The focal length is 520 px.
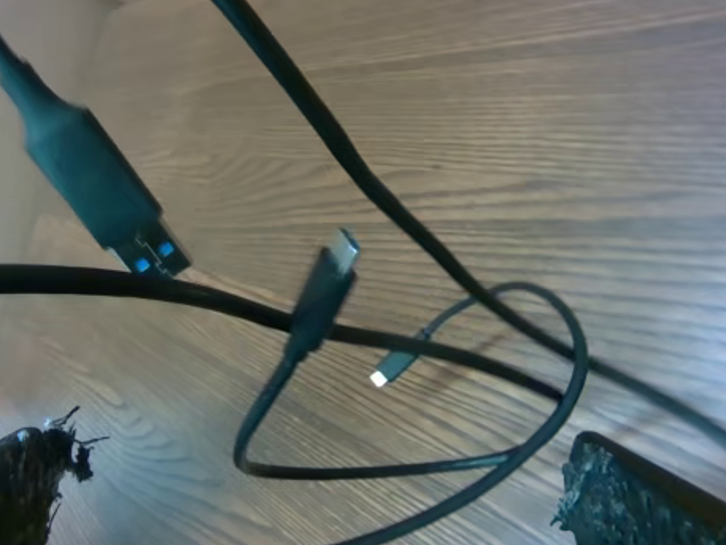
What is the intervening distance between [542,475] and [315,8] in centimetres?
45.0

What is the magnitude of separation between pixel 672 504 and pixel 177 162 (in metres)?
0.603

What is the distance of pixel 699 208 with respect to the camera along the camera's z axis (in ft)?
0.891

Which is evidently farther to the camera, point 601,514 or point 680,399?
point 680,399

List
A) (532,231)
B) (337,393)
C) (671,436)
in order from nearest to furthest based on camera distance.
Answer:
(671,436) → (532,231) → (337,393)

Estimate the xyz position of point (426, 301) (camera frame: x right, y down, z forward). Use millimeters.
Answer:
(42, 19, 351)

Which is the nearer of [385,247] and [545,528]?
[545,528]

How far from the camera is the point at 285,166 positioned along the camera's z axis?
47.0 centimetres

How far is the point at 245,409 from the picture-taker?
1.399ft

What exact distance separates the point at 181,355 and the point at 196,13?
45.4 centimetres

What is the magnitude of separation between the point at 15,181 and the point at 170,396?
1.933ft

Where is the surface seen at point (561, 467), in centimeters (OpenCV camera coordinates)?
(10.3, 10.2, 27.9)

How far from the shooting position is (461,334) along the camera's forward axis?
33.0 cm

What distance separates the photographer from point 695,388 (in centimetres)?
25.5

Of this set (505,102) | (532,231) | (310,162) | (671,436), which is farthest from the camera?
(310,162)

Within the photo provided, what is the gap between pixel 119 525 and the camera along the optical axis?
493 millimetres

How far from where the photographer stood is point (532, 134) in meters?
0.335

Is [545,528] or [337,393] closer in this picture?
[545,528]

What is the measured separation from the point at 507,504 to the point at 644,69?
0.256m

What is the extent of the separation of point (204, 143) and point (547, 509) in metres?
0.478

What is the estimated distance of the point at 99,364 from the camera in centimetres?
59.0

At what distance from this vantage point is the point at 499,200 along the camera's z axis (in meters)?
0.337

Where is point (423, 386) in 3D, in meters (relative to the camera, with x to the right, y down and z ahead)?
(0.038, 0.073, 0.336)
